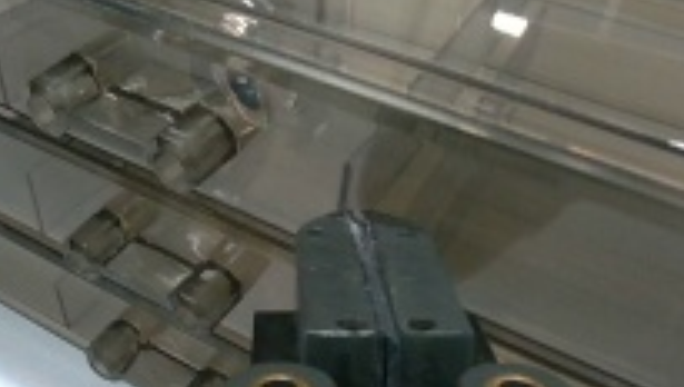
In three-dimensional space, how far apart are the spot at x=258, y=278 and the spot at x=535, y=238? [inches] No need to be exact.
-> 2 inches.
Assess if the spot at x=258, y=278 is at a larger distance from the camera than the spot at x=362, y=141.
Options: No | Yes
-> Yes
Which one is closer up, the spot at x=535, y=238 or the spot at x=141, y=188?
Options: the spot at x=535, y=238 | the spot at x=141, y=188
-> the spot at x=535, y=238
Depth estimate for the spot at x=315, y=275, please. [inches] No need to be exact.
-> 3 inches.
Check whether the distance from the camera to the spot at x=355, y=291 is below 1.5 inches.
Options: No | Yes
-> No
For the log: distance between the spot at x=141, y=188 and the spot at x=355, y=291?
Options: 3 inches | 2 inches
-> 2 inches
